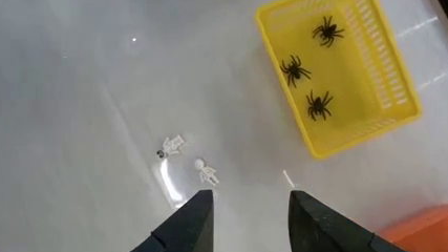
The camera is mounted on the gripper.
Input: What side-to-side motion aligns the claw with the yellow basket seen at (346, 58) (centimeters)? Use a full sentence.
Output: For the fingers to line up with the yellow basket seen at (346, 58), the hand should shift 11.9 cm to the right.
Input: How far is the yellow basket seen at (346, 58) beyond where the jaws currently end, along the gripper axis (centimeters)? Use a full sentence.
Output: Projected onto the approach axis, the distance from the fingertips to the yellow basket seen at (346, 58) comes to 28.6 cm.
